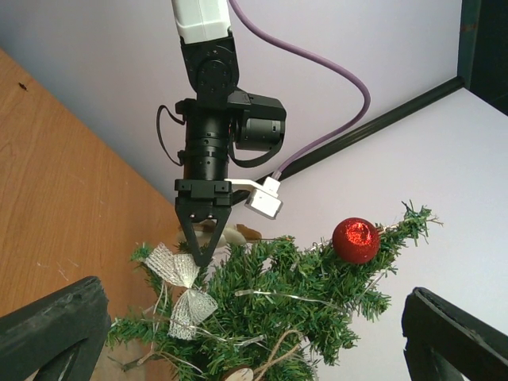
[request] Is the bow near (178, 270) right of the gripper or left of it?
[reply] left
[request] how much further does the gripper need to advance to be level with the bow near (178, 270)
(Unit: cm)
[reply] 22.1
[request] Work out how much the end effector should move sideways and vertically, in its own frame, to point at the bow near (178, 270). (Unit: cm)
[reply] left: 9.7, down: 19.3
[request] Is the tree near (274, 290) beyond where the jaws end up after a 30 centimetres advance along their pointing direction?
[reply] No
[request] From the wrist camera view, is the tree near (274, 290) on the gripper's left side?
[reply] No
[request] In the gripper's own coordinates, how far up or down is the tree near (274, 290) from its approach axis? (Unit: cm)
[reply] down: 17.4
